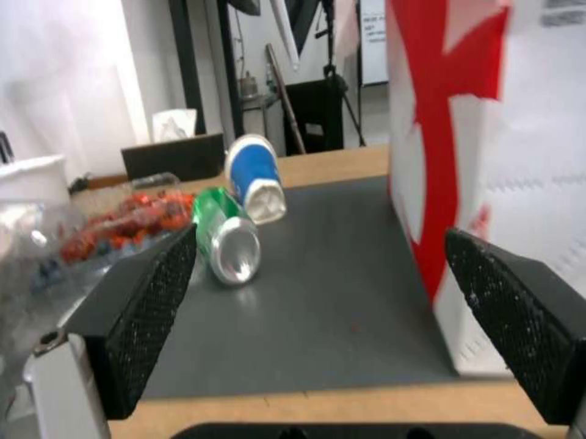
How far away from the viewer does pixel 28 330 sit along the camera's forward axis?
0.29 meters

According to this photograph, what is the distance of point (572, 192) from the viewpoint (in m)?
0.16

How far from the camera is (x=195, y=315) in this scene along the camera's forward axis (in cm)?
29.9

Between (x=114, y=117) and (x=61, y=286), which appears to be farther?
(x=114, y=117)

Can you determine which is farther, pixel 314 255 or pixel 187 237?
pixel 314 255

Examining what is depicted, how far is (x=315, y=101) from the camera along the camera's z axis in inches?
99.35

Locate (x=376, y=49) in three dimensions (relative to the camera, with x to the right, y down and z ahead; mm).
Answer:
(672, -1018, 2347)

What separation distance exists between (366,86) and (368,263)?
7.922 feet

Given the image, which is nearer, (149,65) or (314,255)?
(314,255)

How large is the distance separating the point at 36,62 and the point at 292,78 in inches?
84.71

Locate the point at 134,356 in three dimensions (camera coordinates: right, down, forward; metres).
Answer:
(-0.042, 0.028, 0.078)

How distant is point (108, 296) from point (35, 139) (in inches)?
41.32

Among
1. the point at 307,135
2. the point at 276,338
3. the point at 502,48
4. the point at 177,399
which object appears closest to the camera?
the point at 502,48

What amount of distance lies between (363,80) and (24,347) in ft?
8.21

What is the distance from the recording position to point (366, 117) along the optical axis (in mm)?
2693

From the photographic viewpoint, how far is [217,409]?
0.21 metres

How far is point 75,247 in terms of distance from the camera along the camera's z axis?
39.5 cm

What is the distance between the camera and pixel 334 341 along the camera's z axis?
9.81 inches

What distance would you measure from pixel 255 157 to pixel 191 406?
0.32m

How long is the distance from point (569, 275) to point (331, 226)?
274mm

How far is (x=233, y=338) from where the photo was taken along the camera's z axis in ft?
0.87

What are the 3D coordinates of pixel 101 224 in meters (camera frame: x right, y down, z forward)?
(-0.274, 0.006, 0.418)

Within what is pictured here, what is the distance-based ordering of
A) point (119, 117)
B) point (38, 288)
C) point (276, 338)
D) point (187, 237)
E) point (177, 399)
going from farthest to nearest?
point (119, 117), point (38, 288), point (276, 338), point (177, 399), point (187, 237)
